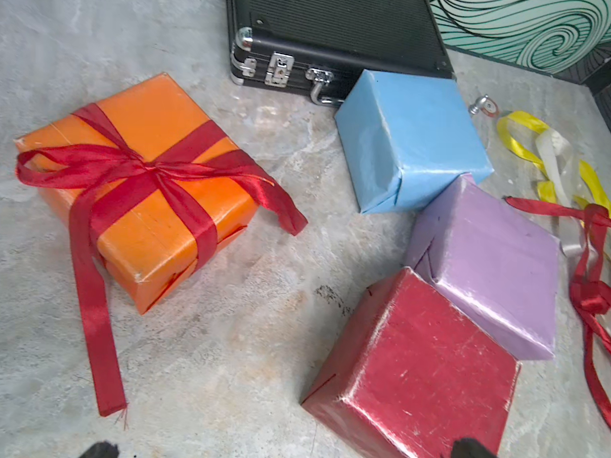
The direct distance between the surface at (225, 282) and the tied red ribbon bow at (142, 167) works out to 125 millimetres.
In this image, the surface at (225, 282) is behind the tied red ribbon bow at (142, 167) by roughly 75 millimetres.
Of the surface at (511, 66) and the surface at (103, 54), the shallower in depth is the surface at (103, 54).
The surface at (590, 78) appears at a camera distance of 790 millimetres.
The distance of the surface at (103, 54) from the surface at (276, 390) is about 389 millimetres.
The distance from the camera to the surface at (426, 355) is 274 millimetres.
